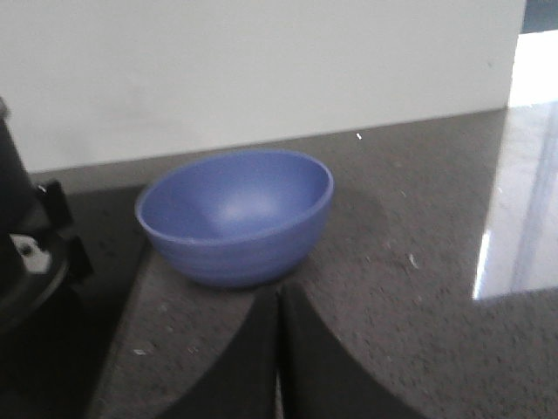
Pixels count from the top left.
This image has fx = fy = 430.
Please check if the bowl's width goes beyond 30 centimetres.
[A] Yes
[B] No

[B]

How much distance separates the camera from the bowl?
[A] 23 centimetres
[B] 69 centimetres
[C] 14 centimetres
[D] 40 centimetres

[D]

